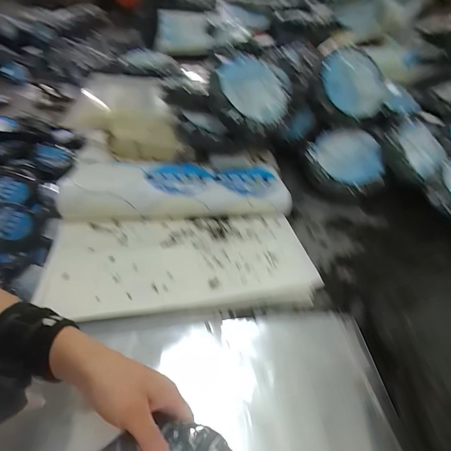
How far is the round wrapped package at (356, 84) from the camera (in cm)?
66.1
